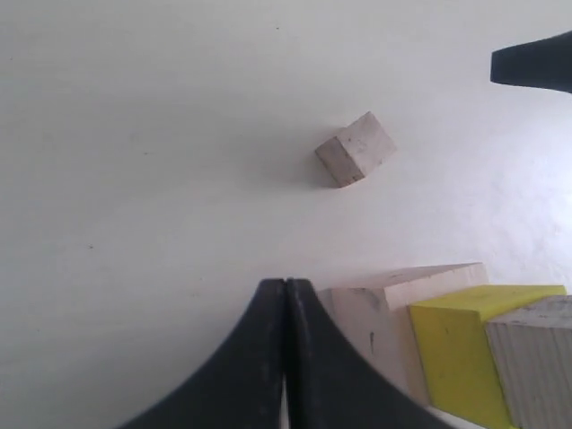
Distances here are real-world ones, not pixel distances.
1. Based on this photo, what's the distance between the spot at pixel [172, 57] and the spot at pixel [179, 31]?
2.3 centimetres
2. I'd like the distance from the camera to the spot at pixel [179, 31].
34.0 centimetres
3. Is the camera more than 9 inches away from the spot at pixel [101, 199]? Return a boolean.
true
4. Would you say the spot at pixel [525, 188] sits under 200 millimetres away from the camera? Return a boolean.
false
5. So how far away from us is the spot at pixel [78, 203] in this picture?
29.6 centimetres
